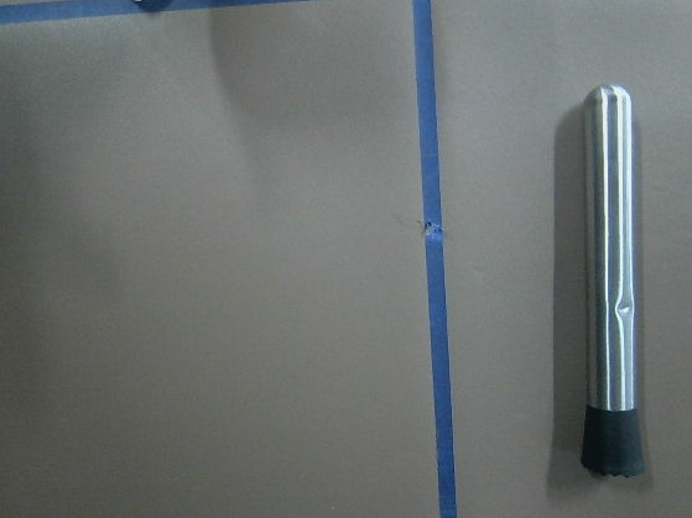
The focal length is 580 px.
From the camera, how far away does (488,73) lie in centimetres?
32.5

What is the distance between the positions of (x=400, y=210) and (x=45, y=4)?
228 millimetres

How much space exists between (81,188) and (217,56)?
10.7 cm

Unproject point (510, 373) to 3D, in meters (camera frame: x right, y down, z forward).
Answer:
(0.095, 0.067, 0.334)

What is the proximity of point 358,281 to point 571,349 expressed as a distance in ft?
0.42

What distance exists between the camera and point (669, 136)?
12.94 inches

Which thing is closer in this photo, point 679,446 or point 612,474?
point 612,474

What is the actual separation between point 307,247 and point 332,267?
1.8cm

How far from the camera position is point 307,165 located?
325 mm

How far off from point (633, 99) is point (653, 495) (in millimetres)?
230

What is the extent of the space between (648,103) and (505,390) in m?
0.18

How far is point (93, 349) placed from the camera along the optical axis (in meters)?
0.33

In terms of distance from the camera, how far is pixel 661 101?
1.074ft

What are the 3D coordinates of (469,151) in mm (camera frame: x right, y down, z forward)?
(69, -60, 327)

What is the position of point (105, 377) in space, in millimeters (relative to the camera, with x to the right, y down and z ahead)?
(-140, 69, 329)

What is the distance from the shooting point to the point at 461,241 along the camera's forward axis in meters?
0.33

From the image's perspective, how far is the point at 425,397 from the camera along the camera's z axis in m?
0.33

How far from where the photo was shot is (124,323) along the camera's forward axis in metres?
0.33

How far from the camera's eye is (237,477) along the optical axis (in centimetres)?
33.4
